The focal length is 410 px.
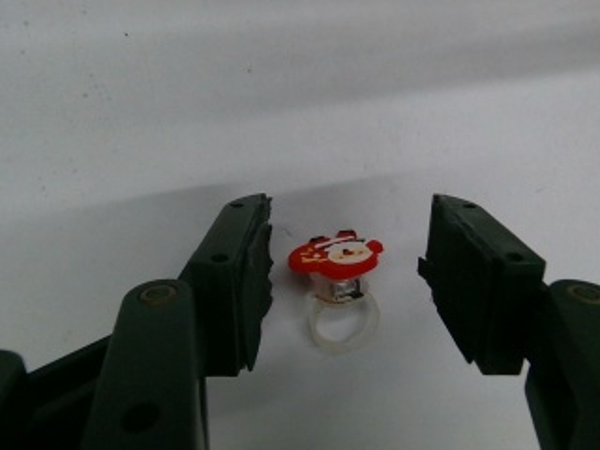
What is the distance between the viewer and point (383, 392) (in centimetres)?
12.0

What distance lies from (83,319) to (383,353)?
0.083 metres

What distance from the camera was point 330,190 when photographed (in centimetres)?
11.9

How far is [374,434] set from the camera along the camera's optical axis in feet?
0.391

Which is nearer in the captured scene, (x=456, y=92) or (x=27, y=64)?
(x=27, y=64)

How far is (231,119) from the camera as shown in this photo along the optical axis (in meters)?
0.114

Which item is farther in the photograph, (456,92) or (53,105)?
(456,92)

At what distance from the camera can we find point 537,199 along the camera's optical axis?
13.1 centimetres

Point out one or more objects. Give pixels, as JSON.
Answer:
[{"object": "ring", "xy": [338, 285]}]

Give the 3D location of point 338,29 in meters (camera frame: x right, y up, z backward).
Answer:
(0.012, 0.058, -0.121)

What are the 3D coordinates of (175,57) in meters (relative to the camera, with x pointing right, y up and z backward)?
(-0.034, 0.046, -0.112)

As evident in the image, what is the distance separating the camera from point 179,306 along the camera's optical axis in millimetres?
64

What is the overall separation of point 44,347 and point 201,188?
0.056m

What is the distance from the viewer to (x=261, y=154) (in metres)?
0.116

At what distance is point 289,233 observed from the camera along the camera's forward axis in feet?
0.382

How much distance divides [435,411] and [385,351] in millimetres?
26

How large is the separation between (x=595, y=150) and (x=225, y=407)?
0.147m
